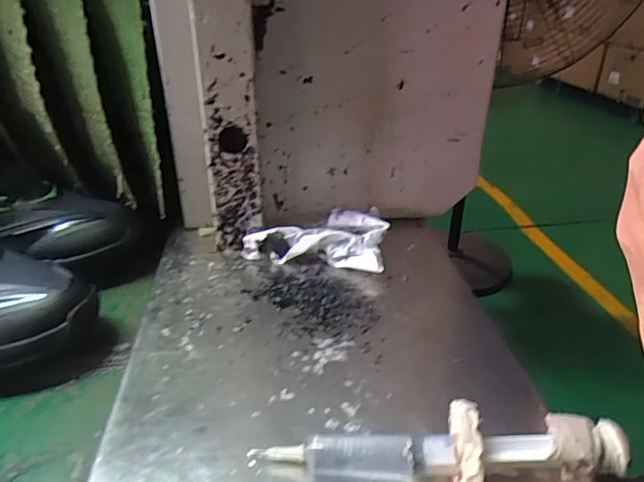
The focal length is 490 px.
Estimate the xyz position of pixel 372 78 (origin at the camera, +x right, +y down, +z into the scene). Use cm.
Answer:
(4.1, -13.2, 40.1)

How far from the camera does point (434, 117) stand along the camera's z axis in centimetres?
42.4

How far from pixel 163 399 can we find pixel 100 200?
22.7 cm

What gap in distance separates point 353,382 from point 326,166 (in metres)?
0.209

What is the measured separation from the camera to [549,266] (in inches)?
73.64

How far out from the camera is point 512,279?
177.0 cm

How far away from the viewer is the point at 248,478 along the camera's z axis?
231mm

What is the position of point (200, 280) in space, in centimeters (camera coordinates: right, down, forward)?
(-9.3, 3.0, 37.5)

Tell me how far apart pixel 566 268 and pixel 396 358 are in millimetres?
1813

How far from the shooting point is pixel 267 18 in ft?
1.198

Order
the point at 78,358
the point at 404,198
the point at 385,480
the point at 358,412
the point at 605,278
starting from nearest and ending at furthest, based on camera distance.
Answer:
the point at 385,480, the point at 358,412, the point at 78,358, the point at 404,198, the point at 605,278

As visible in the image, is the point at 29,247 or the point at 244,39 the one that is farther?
the point at 29,247

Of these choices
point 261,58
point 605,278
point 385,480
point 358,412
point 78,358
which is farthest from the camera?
point 605,278

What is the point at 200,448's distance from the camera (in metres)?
0.247

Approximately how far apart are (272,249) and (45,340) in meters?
0.169

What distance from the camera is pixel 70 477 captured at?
264mm

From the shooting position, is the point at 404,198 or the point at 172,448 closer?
the point at 172,448

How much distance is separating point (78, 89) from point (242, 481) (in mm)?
317

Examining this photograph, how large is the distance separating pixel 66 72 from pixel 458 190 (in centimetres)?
34.4

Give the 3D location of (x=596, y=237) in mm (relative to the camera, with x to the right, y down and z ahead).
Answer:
(1217, -17, 2187)

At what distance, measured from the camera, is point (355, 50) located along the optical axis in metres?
0.387

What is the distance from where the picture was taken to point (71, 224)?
40.2cm

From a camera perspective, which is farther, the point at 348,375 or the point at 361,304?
the point at 361,304
